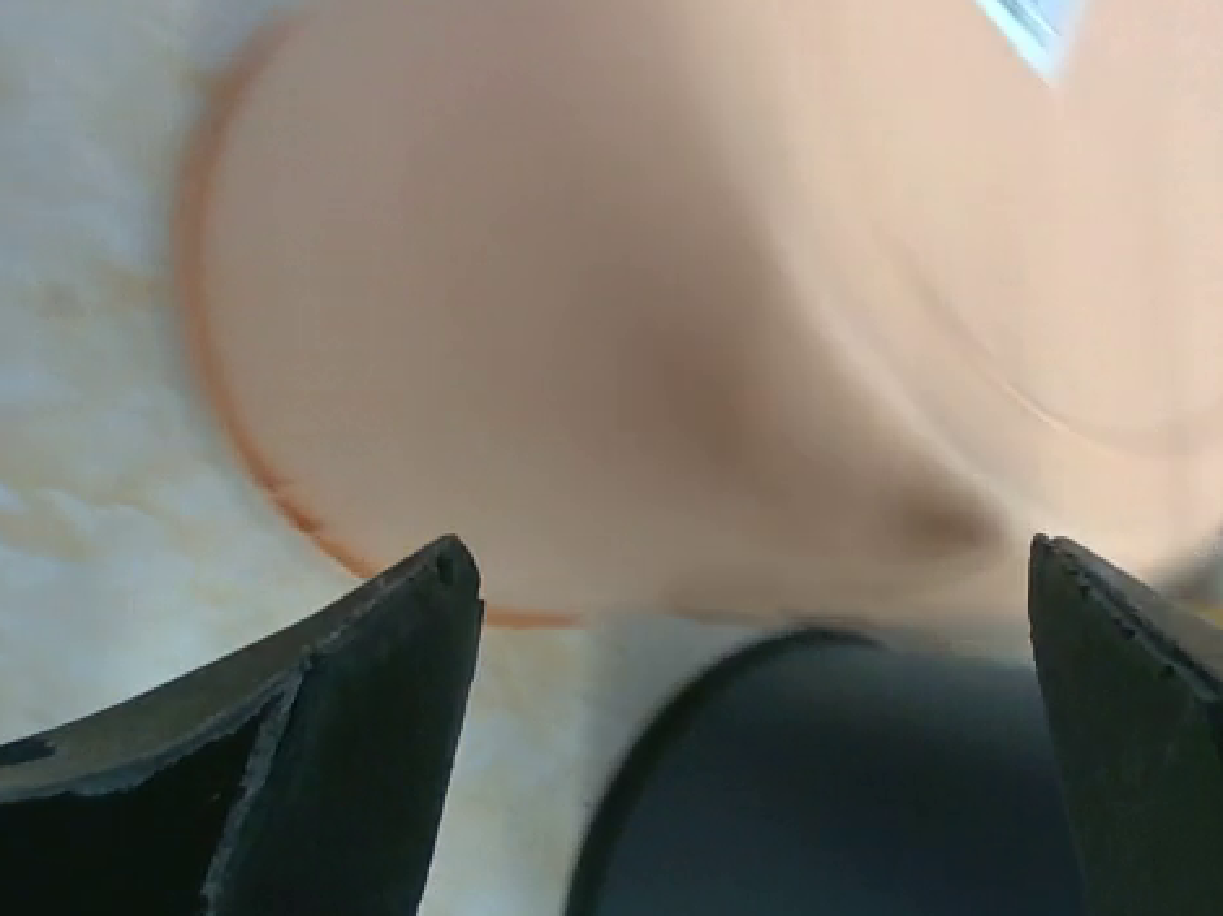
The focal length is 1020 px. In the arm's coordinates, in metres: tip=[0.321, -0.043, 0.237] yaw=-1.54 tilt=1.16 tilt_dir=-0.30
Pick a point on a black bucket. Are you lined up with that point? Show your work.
Black bucket: pixel (870, 847)
Going straight down, the gripper lands at: (357, 593)
Gap right in the image ≈ 0.119 m
Gap up in the image ≈ -0.074 m
Image right, in the arm's axes = (cos(yaw), sin(yaw)) = (cos(-1.54), sin(-1.54)) = (0.031, -1.000)
Image up, in the arm's axes = (-sin(yaw), cos(yaw)) = (1.000, 0.031)
Move = gap right × image right + gap up × image up = 0.119 × (0.031, -1.000) + (-0.074) × (1.000, 0.031) = (-0.070, -0.121) m
Goal = tip + move = (0.321, -0.043) + (-0.070, -0.121) = (0.251, -0.164) m
Distance to move = √((-0.070)² + (-0.121)²) = 0.140 m
Lined up (within 0.02 m)? 0.140 ≥ 0.02, so no
